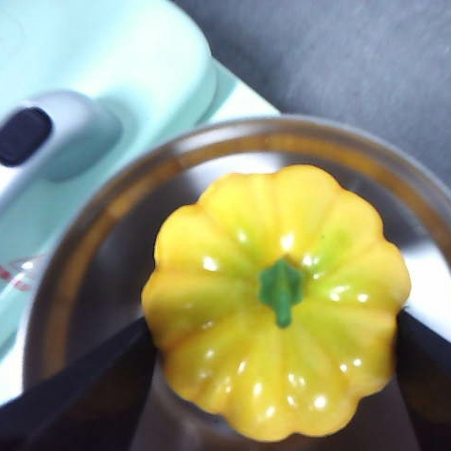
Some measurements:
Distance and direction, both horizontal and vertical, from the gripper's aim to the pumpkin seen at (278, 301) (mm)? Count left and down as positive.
[0, -20]
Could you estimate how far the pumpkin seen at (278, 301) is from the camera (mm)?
98
